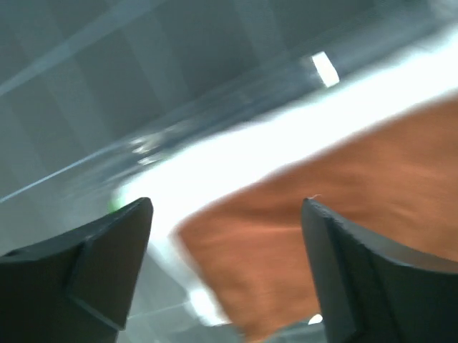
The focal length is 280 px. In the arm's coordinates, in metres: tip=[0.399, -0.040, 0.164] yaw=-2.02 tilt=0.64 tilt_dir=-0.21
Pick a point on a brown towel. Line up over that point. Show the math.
Brown towel: pixel (390, 180)
Where the gripper would land: (249, 158)
Error right in the image ~ 0.125 m
Error up in the image ~ -0.013 m
Image right, in the arm's axes = (cos(yaw), sin(yaw)) = (cos(-2.02), sin(-2.02)) = (-0.434, -0.901)
Image up, in the arm's axes = (-sin(yaw), cos(yaw)) = (0.901, -0.434)
Move = error right * image right + error up * image up = 0.125 * (-0.434, -0.901) + (-0.013) * (0.901, -0.434) = (-0.066, -0.107) m
New position = tip + move = (0.399, -0.040) + (-0.066, -0.107) = (0.333, -0.147) m
Length of the move = sqrt((-0.066)**2 + (-0.107)**2) = 0.126 m
Already lined up (within 0.02 m)? 0.126 >= 0.02, so no
